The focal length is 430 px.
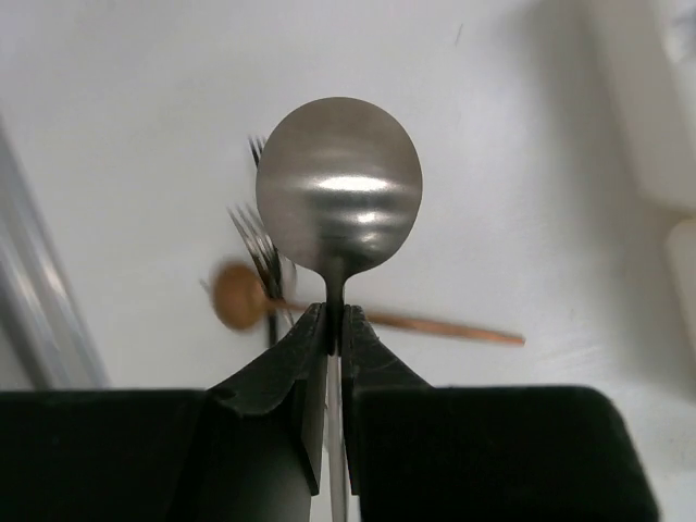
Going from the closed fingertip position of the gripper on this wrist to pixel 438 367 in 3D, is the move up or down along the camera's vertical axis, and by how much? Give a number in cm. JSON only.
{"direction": "down", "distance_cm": 4.9}

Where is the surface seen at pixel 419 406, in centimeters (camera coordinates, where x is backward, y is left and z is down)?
(-3.3, -0.5, 1.1)

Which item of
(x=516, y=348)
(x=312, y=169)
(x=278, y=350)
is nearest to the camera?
(x=278, y=350)

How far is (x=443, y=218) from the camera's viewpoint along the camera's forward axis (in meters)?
0.260

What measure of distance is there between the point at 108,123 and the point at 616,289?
13.61 inches

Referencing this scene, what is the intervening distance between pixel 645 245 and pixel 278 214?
221 mm

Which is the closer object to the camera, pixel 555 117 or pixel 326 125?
pixel 326 125

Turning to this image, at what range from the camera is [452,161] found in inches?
9.97

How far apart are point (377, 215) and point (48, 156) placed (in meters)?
0.295

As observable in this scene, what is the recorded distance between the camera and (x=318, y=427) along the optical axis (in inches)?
4.02

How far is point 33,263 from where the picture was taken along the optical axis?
342mm

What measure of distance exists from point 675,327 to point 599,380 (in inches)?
2.04

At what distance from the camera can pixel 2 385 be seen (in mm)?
386

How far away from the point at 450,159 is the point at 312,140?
15.0cm

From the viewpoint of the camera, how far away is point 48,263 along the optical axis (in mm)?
338

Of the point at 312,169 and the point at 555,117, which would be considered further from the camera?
the point at 555,117

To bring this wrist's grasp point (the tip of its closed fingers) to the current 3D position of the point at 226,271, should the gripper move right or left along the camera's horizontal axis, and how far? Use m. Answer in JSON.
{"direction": "left", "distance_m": 0.078}

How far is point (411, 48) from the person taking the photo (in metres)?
0.246

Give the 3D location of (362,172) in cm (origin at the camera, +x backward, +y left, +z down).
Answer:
(-12.4, -0.3, -2.8)

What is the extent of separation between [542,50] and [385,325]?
18.5cm

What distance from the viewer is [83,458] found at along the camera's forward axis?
1.22 inches

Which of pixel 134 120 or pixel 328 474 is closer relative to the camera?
pixel 134 120

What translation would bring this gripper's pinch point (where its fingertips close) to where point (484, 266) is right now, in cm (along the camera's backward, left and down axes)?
(-11.2, -8.8, -1.6)

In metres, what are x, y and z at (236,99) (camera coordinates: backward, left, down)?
(-0.271, 0.073, -0.107)

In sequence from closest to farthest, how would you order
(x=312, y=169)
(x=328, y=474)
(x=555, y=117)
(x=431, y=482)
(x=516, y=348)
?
(x=431, y=482), (x=312, y=169), (x=555, y=117), (x=516, y=348), (x=328, y=474)

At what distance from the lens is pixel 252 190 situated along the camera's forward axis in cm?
28.0

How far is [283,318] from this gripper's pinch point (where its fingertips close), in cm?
14.9
